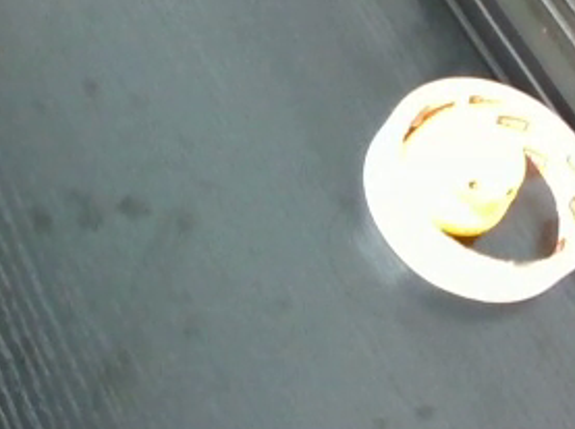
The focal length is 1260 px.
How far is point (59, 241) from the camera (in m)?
0.458
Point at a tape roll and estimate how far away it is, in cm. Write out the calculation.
Position in the image: (503, 115)
Endpoints: (397, 106), (566, 275)
Size in the image = √((566 − 397)² + (275 − 106)²) = 239 px
True size ≈ 9.2 cm
Distance from the camera = focal length × true size ÷ size in the image = 1260 × 9.2 ÷ 239 = 48.5 cm
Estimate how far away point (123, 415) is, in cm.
43.3
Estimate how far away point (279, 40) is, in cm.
52.2
